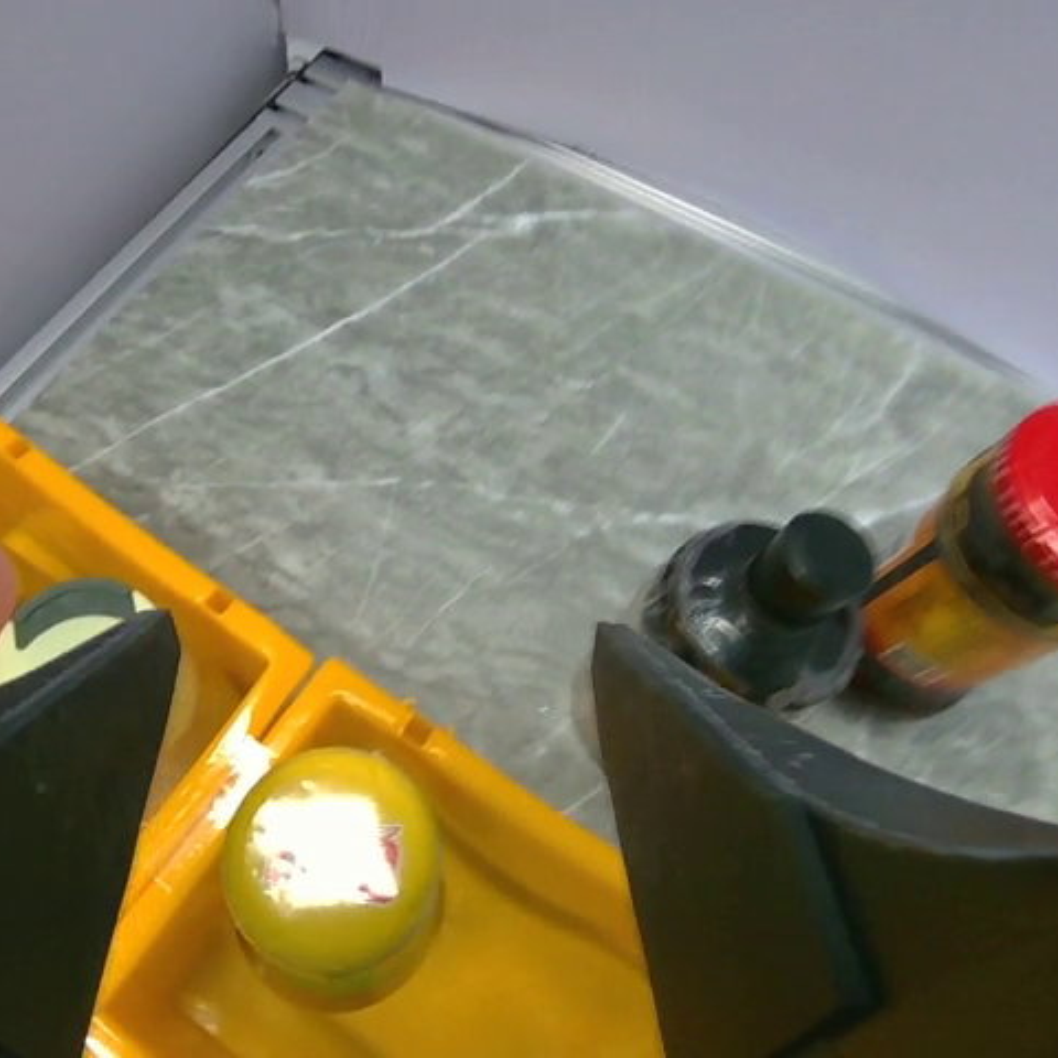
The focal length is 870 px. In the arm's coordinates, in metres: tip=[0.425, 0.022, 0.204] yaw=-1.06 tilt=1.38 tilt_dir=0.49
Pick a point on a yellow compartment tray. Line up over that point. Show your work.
Yellow compartment tray: pixel (532, 970)
Where the gripper would land: (347, 827)
Error right in the picture ≈ 0.065 m
Error up in the picture ≈ -0.046 m
Picture right, in the arm's axes = (cos(yaw), sin(yaw)) = (cos(-1.06), sin(-1.06)) = (0.489, -0.872)
Picture up, in the arm's axes = (-sin(yaw), cos(yaw)) = (0.872, 0.489)
Move = error right × picture right + error up × picture up = 0.065 × (0.489, -0.872) + (-0.046) × (0.872, 0.489) = (-0.008, -0.079) m
Target = tip + move = (0.425, 0.022) + (-0.008, -0.079) = (0.417, -0.057) m
Distance to move = √((-0.008)² + (-0.079)²) = 0.079 m
Lined up already (within 0.02 m)? 0.079 ≥ 0.02, so no
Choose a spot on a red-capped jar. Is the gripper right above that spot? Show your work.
Red-capped jar: pixel (1010, 574)
Where the gripper would land: (347, 827)
Error right in the picture ≈ 0.183 m
Error up in the picture ≈ 0.054 m
Picture right, in the arm's axes = (cos(yaw), sin(yaw)) = (cos(-1.06), sin(-1.06)) = (0.489, -0.872)
Picture up, in the arm's axes = (-sin(yaw), cos(yaw)) = (0.872, 0.489)
Move = error right × picture right + error up × picture up = 0.183 × (0.489, -0.872) + 0.054 × (0.872, 0.489) = (0.137, -0.133) m
Target = tip + move = (0.425, 0.022) + (0.137, -0.133) = (0.562, -0.111) m
Distance to move = √(0.137² + (-0.133)²) = 0.191 m
Lined up (within 0.02 m)? 0.191 ≥ 0.02, so no
